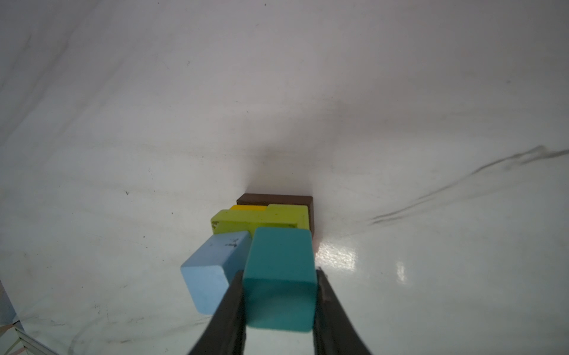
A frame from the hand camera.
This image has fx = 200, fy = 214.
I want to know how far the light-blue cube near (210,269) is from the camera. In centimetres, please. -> 10.0 centimetres
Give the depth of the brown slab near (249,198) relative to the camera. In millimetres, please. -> 162 millimetres
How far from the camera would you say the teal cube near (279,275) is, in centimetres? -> 8.0 centimetres
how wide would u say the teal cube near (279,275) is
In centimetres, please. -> 2.9 centimetres
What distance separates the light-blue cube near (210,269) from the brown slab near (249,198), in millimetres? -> 68 millimetres
